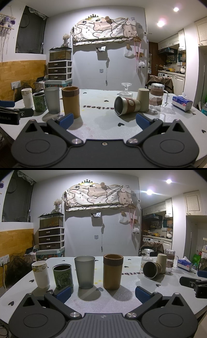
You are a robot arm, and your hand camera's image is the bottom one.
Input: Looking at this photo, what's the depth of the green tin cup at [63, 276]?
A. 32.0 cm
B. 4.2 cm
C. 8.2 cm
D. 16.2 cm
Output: A. 32.0 cm
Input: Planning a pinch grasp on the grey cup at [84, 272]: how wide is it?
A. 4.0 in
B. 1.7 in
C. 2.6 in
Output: C. 2.6 in
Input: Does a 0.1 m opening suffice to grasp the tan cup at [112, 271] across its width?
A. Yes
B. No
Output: A. Yes
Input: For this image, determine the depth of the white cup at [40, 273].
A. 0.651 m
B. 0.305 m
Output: B. 0.305 m
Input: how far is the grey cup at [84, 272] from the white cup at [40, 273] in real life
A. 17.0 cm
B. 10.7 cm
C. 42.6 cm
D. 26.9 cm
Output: A. 17.0 cm
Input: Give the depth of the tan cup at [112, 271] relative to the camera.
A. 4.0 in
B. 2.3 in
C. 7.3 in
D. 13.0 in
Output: D. 13.0 in
